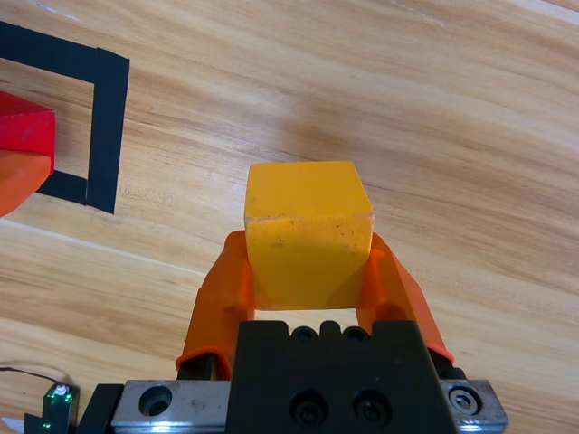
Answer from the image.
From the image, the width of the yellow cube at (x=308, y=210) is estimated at four centimetres.
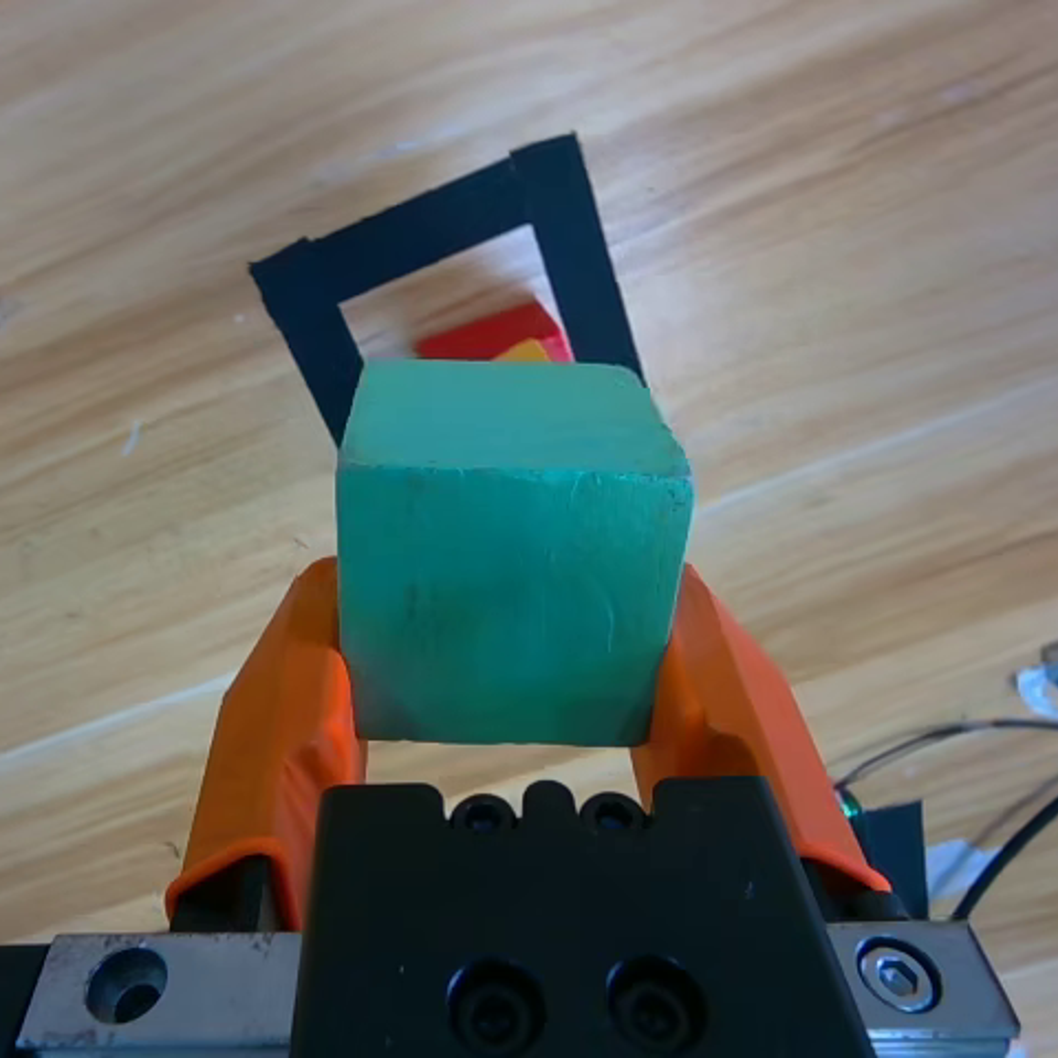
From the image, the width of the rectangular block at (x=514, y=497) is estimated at four centimetres.
